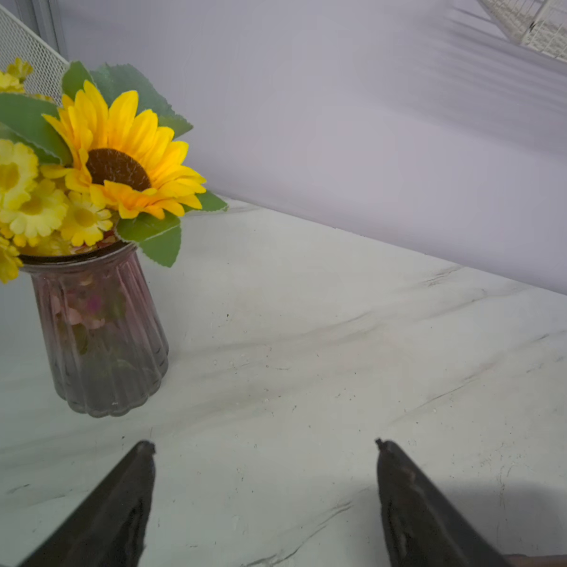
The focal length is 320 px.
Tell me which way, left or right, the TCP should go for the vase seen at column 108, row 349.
left
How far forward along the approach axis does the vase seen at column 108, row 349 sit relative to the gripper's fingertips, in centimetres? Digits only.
12.7
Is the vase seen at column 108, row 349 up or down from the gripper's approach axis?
down
